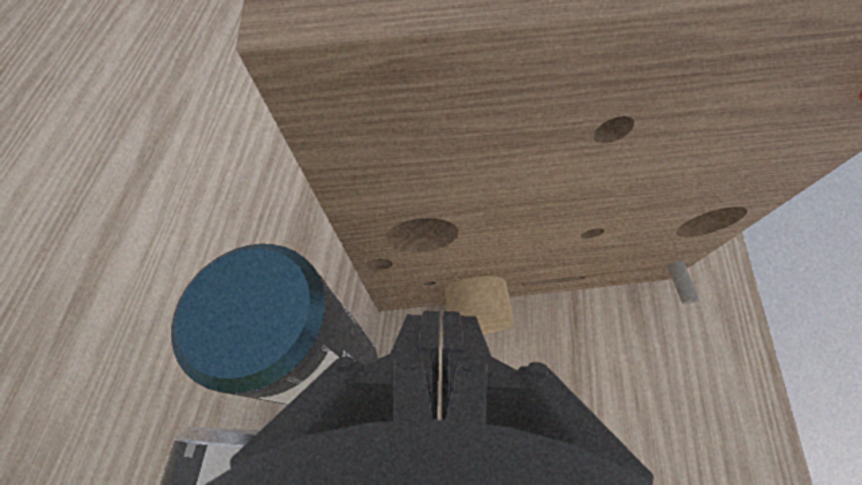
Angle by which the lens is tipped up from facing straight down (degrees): 26
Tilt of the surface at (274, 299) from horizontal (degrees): 0
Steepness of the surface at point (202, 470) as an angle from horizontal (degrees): 11
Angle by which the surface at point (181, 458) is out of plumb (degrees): 58
